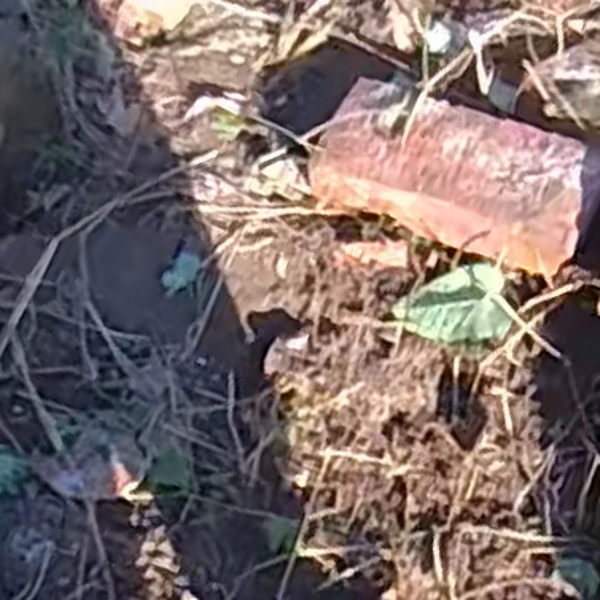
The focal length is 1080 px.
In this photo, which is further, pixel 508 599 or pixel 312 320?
pixel 312 320

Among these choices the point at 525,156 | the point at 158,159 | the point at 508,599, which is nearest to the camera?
the point at 508,599

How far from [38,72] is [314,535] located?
498mm

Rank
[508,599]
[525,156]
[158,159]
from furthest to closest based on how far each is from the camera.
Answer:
[158,159] > [525,156] > [508,599]

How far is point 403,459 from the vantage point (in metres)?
0.87

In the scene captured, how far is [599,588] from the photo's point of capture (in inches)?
31.82

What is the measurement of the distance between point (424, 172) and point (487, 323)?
0.448ft

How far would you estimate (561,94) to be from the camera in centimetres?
92.5

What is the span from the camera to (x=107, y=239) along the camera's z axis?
36.36 inches

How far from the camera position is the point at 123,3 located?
1059mm

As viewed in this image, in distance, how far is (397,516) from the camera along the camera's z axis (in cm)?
85.0

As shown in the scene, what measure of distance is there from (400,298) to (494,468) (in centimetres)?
16.3

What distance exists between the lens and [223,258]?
93.6 centimetres

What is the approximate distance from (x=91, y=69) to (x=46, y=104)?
58mm

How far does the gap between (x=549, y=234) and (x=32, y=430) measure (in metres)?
0.43

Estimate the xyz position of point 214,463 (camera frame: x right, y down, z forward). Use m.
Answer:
(-0.064, 0.126, 0.858)

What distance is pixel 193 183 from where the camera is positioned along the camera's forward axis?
3.131 ft

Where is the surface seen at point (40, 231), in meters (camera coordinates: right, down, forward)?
(-0.215, -0.058, 0.938)

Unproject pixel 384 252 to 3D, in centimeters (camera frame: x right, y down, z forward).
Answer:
(7.3, -4.1, 92.9)

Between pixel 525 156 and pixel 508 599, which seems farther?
pixel 525 156

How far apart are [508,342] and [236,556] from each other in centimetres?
26.8

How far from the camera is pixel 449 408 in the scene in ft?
2.87

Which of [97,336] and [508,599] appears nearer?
[508,599]
